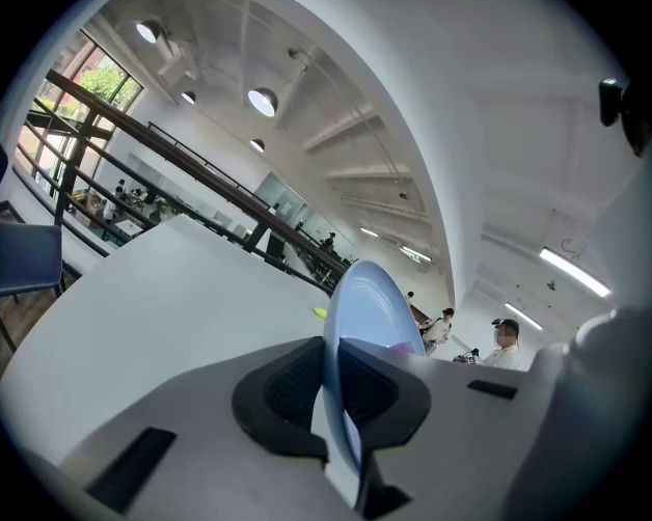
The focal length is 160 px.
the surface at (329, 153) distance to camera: 489 centimetres
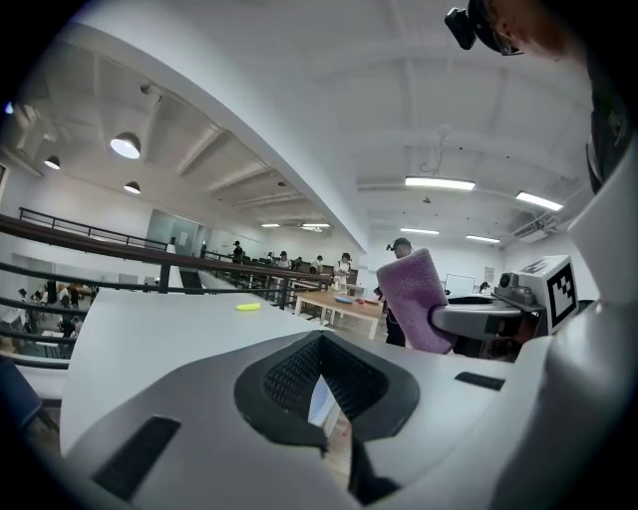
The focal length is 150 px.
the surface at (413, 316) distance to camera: 14 centimetres
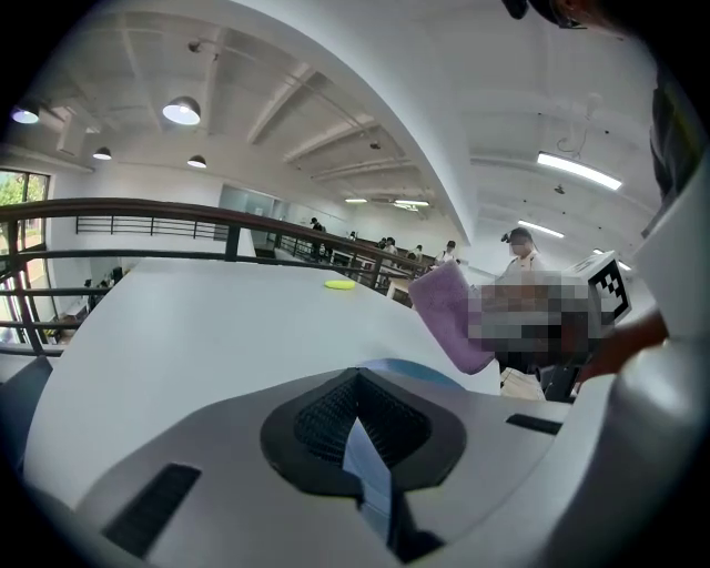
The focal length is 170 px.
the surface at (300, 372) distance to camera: 25 centimetres
